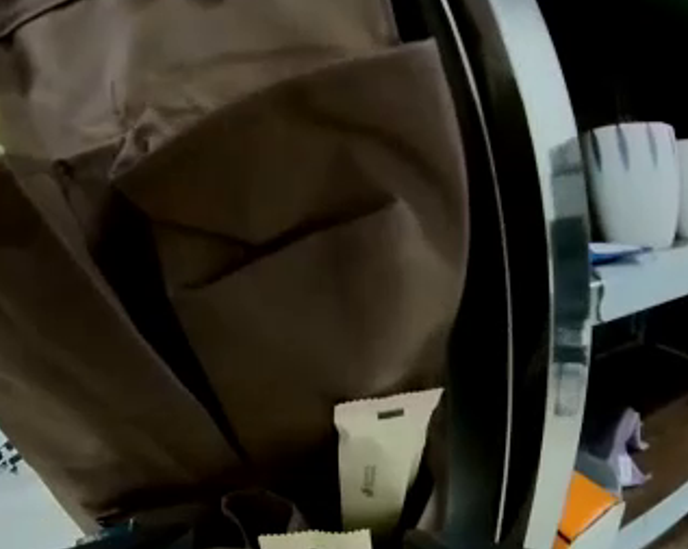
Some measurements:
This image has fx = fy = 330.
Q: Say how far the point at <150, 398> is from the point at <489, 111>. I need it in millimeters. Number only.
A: 169
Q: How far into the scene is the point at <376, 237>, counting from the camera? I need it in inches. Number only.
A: 4.0
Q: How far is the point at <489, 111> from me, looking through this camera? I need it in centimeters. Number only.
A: 12.5
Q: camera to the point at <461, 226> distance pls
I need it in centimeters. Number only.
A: 10.6
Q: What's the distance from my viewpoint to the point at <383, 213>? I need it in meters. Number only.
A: 0.099
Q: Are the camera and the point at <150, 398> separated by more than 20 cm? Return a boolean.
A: false
